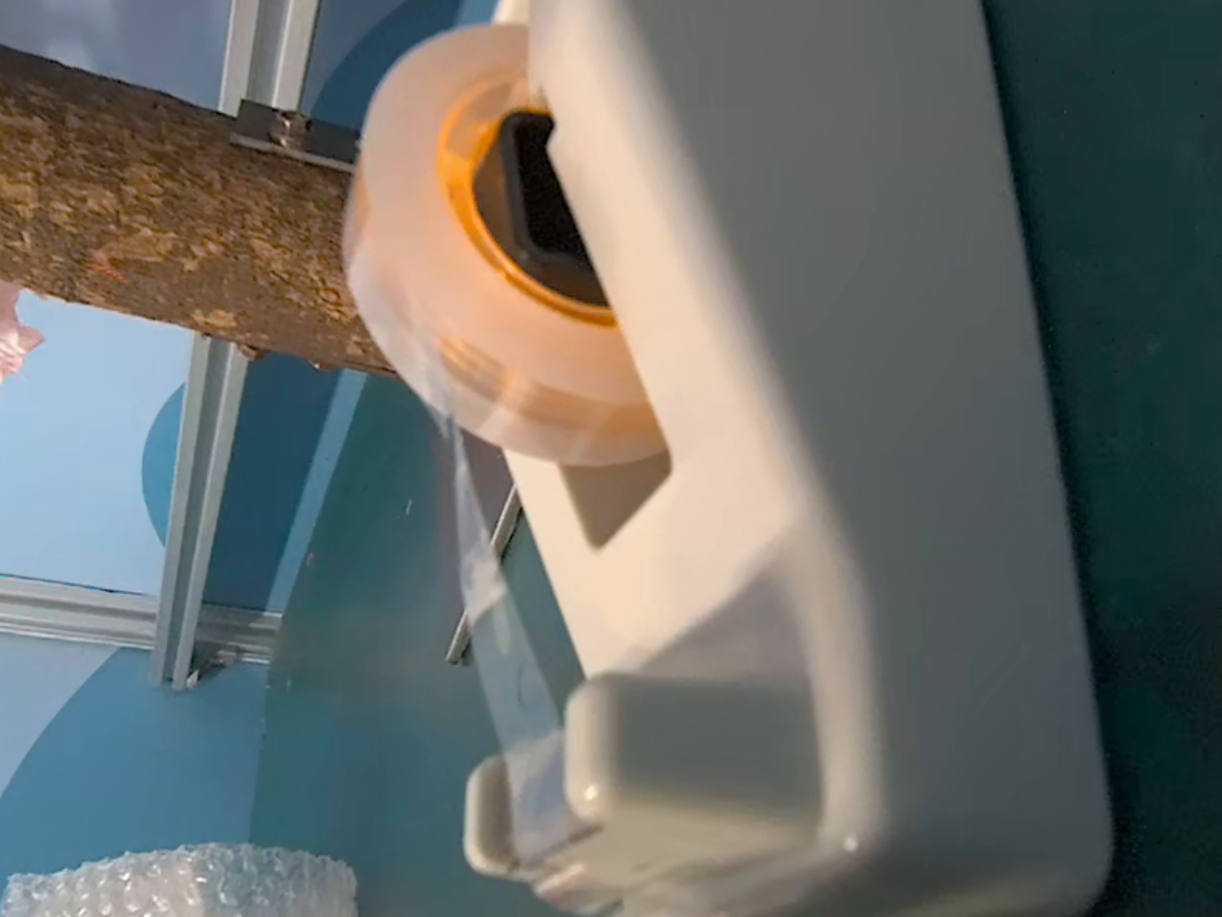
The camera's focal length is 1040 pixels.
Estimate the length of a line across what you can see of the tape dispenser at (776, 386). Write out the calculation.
True size ≈ 5.7 cm
Opposite edges: (477, 439), (1042, 340)
Size in pixels = √((1042 - 477)² + (439 - 340)²) = 574 px
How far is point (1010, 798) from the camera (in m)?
0.083
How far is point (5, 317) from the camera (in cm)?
40.6
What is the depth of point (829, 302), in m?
0.095
